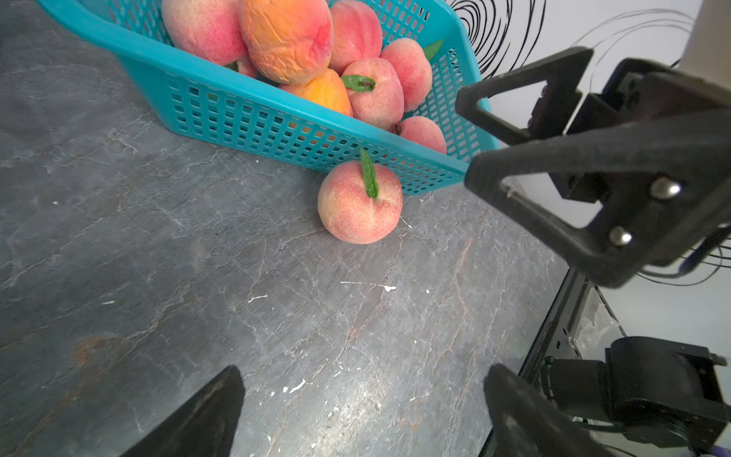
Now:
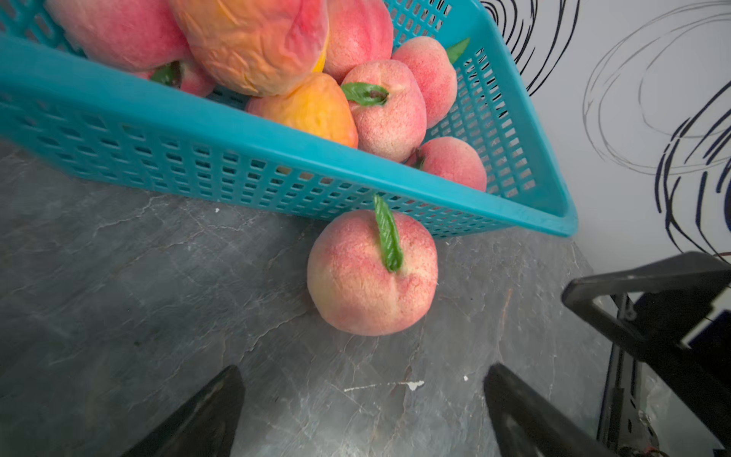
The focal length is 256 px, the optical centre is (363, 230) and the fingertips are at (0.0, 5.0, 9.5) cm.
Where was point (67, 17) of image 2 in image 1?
[181, 35]
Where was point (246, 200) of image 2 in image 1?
[274, 152]
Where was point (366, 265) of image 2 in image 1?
[355, 190]
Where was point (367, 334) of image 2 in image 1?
[355, 239]
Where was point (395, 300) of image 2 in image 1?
[372, 214]
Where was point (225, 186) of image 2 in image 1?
[259, 138]
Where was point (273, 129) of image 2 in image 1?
[296, 98]
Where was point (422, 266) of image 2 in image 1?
[390, 196]
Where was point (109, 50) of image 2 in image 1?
[202, 54]
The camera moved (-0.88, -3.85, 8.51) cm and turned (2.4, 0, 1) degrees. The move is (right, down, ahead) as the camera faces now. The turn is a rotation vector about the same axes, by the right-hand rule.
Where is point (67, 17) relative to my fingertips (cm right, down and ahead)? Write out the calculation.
Match in image 1: (181, 35)
Lens distortion: small
Corrected for the turn = (181, 35) rotated by (-2.4, 0, -1) degrees = (183, 54)
Parallax in x = 183 - 67 = 116 px
Pixels from centre = 183 - 363 = -180 px
Depth = (focal length · move right - pixels from centre · move ahead) / parallax = (256 · (-0.88) - (-180) · 8.51) / 116 = (-225.28 - (-1531.8)) / 116 = 1306.52 / 116 = 11.3 cm
Right of the camera ≈ -13.1 cm
Down from the camera ≈ -8.9 cm
Offset = (right, down, depth) - fingertips = (-13.1, -8.9, 11.3) - (0.0, 5.0, 9.5) = (-13.1, -13.9, 1.8) cm
Between the fingers? no
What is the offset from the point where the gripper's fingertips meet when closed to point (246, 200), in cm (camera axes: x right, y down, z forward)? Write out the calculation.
Match in image 1: (274, 152)
Lens distortion: small, but non-square pixels can throw off triangulation
Depth ≈ 15.8 cm
Right of the camera = (x - centre x) · depth / focal length = (246 - 363) · 15.8 / 256 = -7.2 cm
Down from the camera = (y - centre y) · depth / focal length = (200 - 230) · 15.8 / 256 = -1.9 cm
Offset = (right, down, depth) - fingertips = (-7.2, -1.9, 15.8) - (0.0, 5.0, 9.5) = (-7.2, -6.9, 6.3) cm
Between the fingers? no
